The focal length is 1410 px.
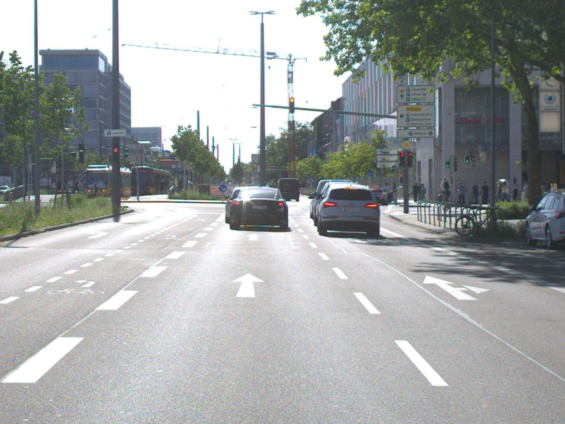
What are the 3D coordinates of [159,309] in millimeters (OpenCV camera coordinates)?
(-1413, 1111, 16242)

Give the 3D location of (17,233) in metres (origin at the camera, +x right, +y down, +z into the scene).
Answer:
(-6.49, 0.53, 34.61)

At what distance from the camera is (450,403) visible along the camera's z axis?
32.1 ft

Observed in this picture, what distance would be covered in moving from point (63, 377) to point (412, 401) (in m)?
2.74

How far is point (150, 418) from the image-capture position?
8849 millimetres

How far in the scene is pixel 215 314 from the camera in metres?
15.6

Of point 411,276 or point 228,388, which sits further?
point 411,276

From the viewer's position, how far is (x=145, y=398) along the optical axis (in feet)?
31.8

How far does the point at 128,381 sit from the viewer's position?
10400mm

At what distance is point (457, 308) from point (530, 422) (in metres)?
7.84

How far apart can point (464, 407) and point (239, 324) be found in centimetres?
546

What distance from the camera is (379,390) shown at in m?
10.3

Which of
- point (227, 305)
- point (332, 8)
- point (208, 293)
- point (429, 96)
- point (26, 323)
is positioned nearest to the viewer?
point (26, 323)

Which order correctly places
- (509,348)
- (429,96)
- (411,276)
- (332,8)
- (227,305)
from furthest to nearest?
(429,96) > (332,8) > (411,276) > (227,305) > (509,348)

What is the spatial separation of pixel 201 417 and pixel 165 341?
4.12 meters

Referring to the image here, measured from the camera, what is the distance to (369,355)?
40.6 ft

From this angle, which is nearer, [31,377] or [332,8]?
[31,377]

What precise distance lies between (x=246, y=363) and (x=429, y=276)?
11081mm

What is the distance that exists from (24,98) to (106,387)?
3960 cm

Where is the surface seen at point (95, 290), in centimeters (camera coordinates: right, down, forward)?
(-249, 104, 1875)

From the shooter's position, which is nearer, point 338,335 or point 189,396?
point 189,396

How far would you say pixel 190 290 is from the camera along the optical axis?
19142 mm

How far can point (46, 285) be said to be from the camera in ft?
63.0
